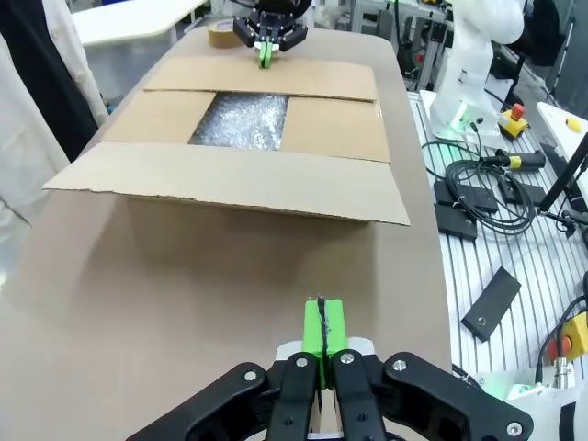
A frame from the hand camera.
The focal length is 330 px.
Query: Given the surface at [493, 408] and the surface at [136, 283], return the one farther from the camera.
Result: surface at [136, 283]
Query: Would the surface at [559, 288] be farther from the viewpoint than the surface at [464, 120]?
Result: No
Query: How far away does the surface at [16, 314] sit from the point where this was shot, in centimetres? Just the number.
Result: 32.0
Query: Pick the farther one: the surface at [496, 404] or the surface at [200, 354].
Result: surface at [200, 354]
